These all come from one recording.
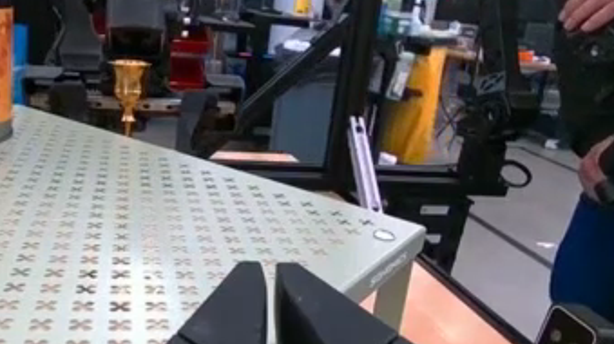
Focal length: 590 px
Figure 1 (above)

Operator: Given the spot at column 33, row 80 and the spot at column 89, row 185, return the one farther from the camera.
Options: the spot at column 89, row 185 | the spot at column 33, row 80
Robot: the spot at column 33, row 80
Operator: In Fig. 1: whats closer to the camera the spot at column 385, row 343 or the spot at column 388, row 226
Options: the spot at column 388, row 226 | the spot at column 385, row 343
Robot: the spot at column 385, row 343
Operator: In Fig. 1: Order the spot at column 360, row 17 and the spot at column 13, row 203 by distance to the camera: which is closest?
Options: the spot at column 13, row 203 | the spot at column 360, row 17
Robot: the spot at column 13, row 203
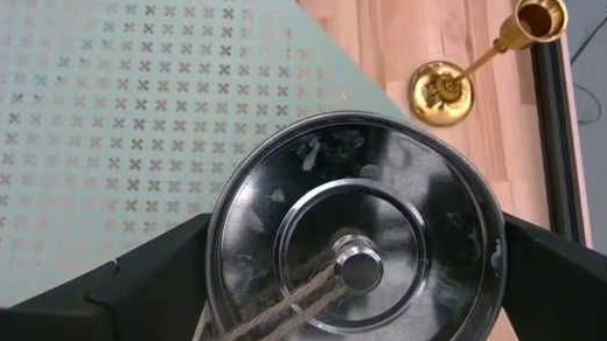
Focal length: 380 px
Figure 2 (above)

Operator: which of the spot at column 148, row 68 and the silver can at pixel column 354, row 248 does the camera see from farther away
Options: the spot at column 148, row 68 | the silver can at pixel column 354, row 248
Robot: the spot at column 148, row 68
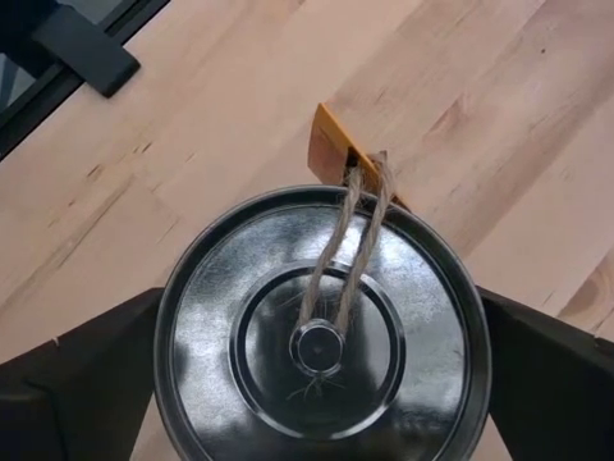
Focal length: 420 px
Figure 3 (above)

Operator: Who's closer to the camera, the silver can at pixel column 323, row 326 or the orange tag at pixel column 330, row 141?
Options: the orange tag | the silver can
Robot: the silver can
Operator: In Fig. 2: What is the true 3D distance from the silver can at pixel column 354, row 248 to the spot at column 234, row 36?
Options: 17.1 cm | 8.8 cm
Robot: 17.1 cm
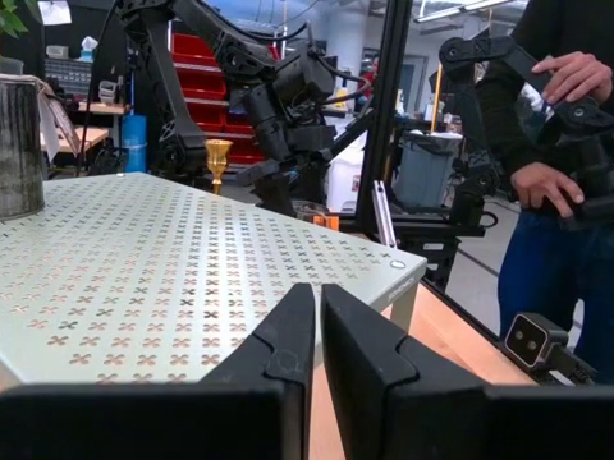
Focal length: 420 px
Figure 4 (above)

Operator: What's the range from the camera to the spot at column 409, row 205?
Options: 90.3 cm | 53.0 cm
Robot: 90.3 cm
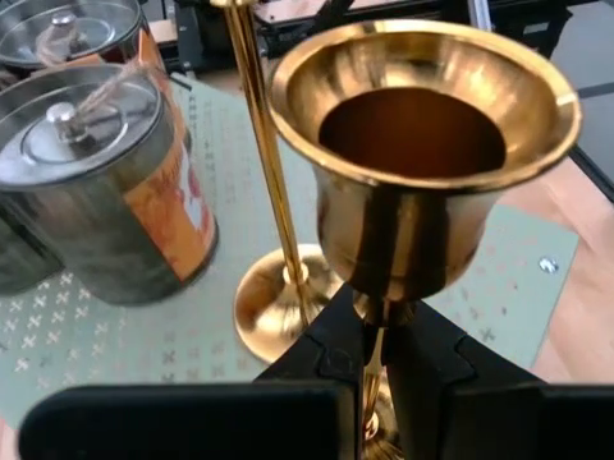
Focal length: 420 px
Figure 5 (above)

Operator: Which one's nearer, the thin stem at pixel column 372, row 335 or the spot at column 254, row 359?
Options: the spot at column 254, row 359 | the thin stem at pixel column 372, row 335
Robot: the thin stem at pixel column 372, row 335
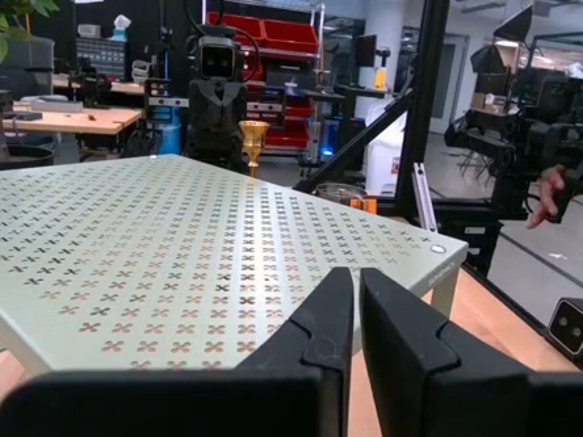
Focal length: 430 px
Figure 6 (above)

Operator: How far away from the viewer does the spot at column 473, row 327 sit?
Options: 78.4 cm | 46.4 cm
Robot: 46.4 cm
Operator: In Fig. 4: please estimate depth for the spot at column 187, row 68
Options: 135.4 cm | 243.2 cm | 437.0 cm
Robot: 437.0 cm
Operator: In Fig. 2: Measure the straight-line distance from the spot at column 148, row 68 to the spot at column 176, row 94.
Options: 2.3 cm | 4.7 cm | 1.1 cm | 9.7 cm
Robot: 2.3 cm
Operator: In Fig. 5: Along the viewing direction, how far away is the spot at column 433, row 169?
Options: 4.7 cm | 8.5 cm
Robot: 8.5 cm
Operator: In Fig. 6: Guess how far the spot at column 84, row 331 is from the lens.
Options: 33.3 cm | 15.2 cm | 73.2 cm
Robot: 15.2 cm
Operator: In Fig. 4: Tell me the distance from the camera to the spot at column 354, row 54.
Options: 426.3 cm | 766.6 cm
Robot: 426.3 cm
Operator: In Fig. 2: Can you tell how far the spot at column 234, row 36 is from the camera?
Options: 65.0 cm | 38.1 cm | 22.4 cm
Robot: 22.4 cm
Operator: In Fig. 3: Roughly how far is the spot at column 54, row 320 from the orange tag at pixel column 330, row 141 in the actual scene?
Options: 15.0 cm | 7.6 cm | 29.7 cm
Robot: 15.0 cm
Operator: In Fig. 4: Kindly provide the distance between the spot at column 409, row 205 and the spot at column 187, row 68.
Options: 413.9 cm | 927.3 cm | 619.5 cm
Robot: 413.9 cm
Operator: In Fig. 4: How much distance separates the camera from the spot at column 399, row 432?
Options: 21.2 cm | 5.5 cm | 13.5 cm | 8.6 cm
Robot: 5.5 cm
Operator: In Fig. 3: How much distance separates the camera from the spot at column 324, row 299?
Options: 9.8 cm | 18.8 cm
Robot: 9.8 cm
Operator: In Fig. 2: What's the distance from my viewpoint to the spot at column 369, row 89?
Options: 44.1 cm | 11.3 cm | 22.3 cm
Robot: 22.3 cm
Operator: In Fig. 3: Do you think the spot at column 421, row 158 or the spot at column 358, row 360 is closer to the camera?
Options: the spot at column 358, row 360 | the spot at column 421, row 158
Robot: the spot at column 358, row 360
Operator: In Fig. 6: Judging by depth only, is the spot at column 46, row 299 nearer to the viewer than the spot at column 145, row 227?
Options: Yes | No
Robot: Yes
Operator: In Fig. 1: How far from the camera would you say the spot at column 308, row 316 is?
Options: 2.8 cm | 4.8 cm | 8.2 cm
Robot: 8.2 cm
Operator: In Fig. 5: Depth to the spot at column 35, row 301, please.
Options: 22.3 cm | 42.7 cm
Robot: 22.3 cm
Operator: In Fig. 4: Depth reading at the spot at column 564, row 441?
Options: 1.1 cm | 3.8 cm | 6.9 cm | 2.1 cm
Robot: 3.8 cm
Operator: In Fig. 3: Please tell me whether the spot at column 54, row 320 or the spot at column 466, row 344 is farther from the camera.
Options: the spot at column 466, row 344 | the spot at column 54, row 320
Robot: the spot at column 54, row 320
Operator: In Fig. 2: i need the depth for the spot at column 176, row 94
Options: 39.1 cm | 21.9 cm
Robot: 21.9 cm
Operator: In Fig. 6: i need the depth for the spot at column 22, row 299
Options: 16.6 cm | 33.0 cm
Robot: 16.6 cm
